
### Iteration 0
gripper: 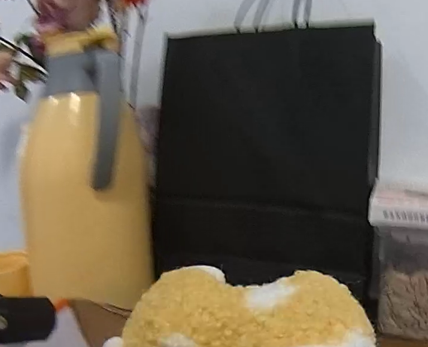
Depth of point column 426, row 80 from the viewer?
Around 19.6 inches.

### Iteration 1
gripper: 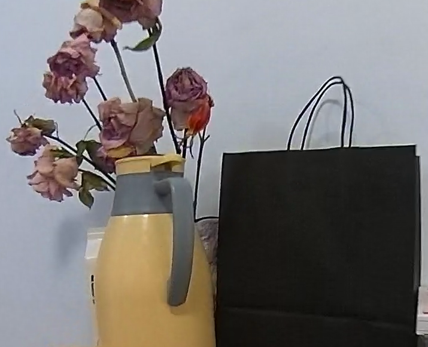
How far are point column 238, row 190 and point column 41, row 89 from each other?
Around 24.3 inches.
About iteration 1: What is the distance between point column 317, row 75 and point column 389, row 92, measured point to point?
Around 4.3 inches.

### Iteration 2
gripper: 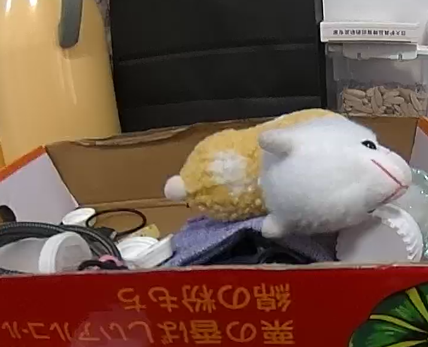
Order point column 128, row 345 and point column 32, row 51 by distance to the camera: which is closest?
Point column 128, row 345.
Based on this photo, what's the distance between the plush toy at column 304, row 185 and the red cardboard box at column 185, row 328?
Around 2.7 inches.

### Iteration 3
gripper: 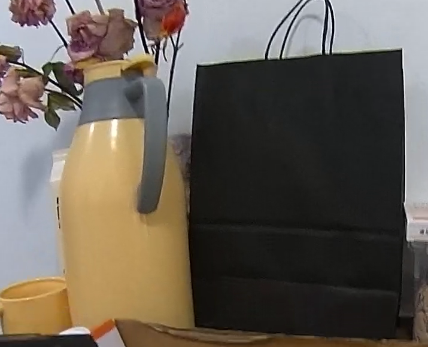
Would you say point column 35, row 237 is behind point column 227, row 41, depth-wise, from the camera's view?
Yes.
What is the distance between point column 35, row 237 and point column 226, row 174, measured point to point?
Around 19.3 inches.
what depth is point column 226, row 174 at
Around 20.9 inches.
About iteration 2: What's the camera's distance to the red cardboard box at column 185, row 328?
Around 5.7 inches.

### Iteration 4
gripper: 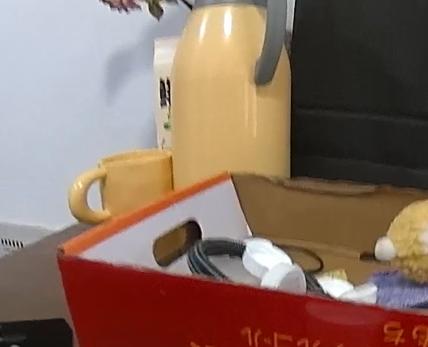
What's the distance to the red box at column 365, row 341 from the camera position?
Around 6.3 inches.
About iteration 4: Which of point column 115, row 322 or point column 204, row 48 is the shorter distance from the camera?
Point column 115, row 322.

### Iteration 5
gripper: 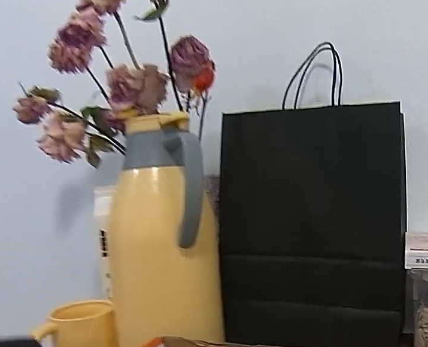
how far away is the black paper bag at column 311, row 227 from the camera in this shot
Around 22.1 inches.
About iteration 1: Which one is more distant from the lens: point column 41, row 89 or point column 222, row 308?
Point column 41, row 89.
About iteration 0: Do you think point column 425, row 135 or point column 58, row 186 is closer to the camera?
Point column 58, row 186.
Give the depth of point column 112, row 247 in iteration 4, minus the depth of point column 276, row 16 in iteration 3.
-13.2 inches.
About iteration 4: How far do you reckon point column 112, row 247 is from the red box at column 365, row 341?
Around 6.8 inches.
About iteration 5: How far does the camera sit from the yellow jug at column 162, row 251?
Around 19.5 inches.
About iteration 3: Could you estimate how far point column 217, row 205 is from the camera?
Around 21.1 inches.
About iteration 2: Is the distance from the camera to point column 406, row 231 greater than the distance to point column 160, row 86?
No.
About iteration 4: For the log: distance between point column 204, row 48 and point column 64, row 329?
Around 14.7 inches.
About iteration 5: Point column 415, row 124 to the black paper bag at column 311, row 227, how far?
Around 8.9 inches.
